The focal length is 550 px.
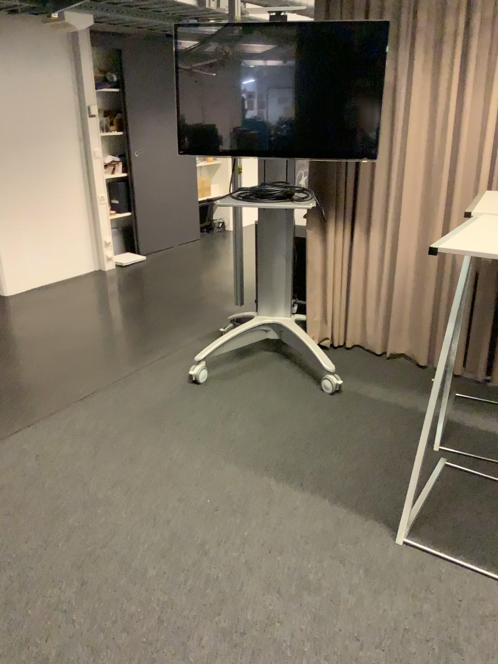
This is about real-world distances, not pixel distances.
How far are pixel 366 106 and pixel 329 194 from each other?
0.58 meters

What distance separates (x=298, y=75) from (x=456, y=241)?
164 centimetres

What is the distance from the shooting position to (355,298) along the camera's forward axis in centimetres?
349

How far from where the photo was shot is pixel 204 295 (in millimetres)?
4641

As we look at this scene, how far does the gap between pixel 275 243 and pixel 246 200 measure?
0.43 m

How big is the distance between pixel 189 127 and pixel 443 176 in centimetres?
140

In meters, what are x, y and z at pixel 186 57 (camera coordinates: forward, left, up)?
(2.90, 0.32, 1.40)

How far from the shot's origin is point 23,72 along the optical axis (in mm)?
4590

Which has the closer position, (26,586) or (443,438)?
(26,586)

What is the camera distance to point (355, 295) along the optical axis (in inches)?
137

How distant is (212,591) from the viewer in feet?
5.94

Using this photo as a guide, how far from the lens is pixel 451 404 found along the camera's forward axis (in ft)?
9.61

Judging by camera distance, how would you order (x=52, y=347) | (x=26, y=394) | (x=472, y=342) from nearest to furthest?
(x=472, y=342), (x=26, y=394), (x=52, y=347)

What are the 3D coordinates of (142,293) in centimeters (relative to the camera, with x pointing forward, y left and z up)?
(478, 91, 27)

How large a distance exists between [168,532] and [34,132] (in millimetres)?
3942

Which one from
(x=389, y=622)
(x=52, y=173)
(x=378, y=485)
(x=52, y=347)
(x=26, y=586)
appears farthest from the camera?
(x=52, y=173)

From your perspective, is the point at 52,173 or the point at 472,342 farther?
the point at 52,173

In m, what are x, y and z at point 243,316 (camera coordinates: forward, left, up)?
(3.99, 0.03, 0.06)

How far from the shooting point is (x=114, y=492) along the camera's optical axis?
2.28 m

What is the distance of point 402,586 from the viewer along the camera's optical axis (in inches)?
71.7

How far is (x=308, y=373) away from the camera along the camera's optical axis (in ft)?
10.9

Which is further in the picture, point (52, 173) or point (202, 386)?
point (52, 173)

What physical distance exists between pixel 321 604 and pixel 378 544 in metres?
0.34
